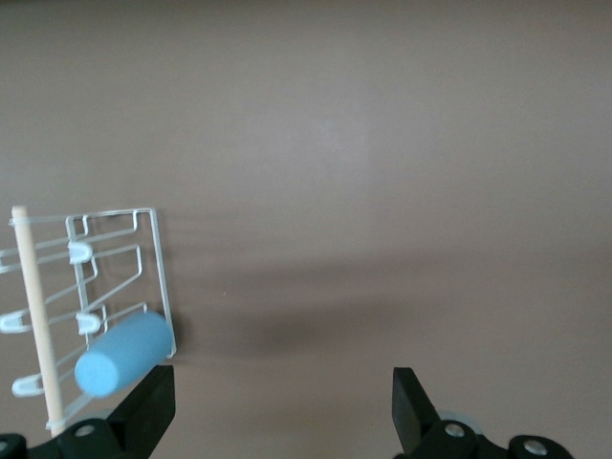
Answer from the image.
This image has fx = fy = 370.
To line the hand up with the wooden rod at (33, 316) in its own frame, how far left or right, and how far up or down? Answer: Left: 284 mm; down: 46 mm
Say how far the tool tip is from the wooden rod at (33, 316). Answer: Around 365 mm
